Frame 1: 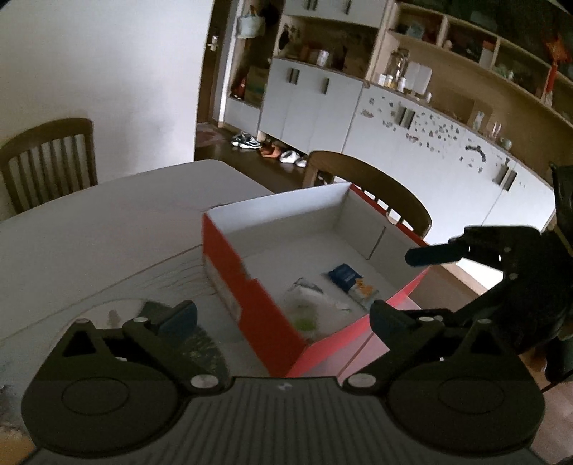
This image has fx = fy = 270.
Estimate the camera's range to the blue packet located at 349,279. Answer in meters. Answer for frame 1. 0.42 meters
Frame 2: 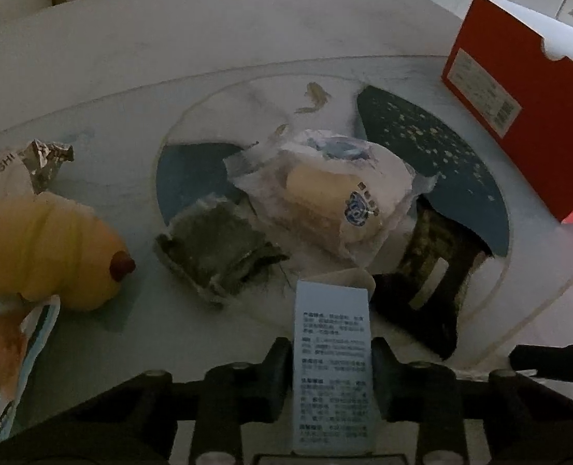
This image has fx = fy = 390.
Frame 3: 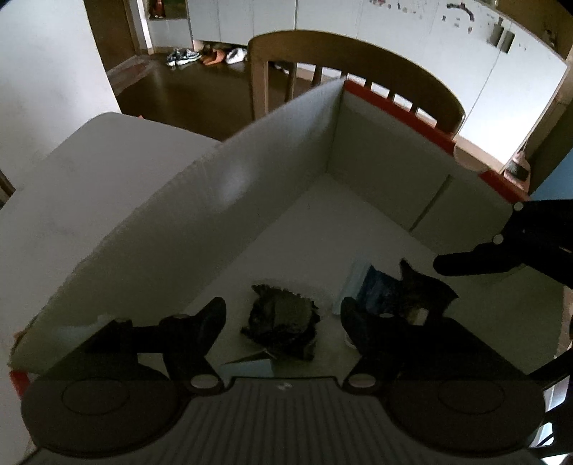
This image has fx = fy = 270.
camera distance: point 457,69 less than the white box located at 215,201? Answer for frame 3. nope
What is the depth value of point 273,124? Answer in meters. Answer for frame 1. 2.49 meters
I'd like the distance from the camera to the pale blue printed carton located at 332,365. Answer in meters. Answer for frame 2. 0.13 meters
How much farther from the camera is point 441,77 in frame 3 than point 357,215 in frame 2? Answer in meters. 0.98 meters
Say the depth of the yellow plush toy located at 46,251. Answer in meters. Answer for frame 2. 0.14 meters
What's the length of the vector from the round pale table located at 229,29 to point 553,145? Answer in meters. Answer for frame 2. 0.34 meters
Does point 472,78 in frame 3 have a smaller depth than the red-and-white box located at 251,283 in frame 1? nope
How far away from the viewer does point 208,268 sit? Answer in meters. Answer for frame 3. 0.19 meters
